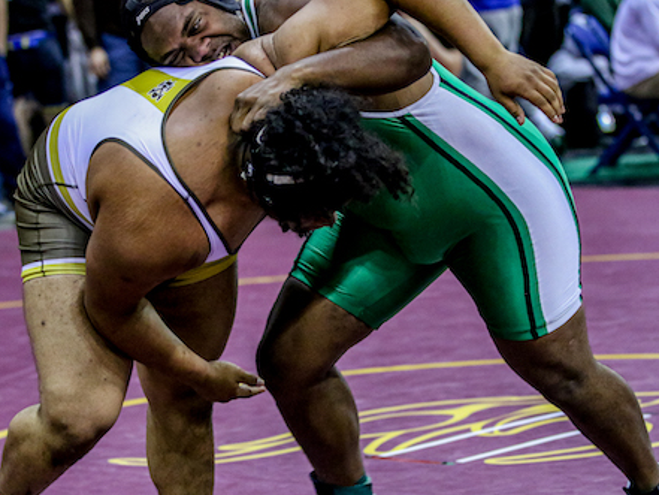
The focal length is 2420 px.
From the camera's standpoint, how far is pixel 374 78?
4.80 meters

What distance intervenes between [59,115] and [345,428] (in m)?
1.09

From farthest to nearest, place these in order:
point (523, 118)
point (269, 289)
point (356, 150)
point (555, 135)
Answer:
1. point (555, 135)
2. point (269, 289)
3. point (523, 118)
4. point (356, 150)

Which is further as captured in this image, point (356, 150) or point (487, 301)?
point (487, 301)

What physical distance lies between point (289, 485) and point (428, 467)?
406mm

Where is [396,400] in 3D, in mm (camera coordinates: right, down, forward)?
(224, 508, 8067)

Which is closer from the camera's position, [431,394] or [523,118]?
[523,118]

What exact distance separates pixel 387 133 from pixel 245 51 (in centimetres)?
39

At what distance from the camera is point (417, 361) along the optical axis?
9002 mm

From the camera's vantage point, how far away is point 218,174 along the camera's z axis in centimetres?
467

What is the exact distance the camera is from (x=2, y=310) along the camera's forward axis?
1142 cm

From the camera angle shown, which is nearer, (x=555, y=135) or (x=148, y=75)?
(x=148, y=75)

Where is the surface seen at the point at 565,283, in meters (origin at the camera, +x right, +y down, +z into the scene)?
(0.52, 0.08, 5.36)

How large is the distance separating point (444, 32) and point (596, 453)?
7.39 feet

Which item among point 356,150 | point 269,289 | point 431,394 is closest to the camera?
point 356,150

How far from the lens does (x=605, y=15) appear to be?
61.0ft

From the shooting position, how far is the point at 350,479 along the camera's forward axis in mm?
5825

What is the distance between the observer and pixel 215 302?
209 inches

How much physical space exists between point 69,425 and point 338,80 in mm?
873

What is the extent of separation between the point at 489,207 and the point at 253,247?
342 inches

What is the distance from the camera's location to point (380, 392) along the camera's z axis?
8.27m

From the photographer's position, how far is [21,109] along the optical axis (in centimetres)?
1924

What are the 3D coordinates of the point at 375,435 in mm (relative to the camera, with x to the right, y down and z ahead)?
(141, 573, 7365)
